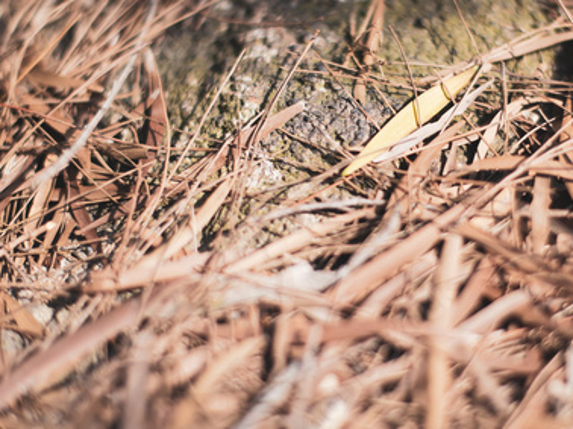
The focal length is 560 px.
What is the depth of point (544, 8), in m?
0.284
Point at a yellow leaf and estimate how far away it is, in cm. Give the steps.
Location: (411, 118)
Edge pixels: (343, 173), (478, 65)
Size in pixels = √((478 − 343)² + (173 − 65)²) = 173 px
True size ≈ 7.5 cm
Depth = focal length × true size / size in pixels = 560 × 7.5 / 173 = 24.3 cm
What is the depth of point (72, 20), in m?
0.302
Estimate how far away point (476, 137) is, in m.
0.242
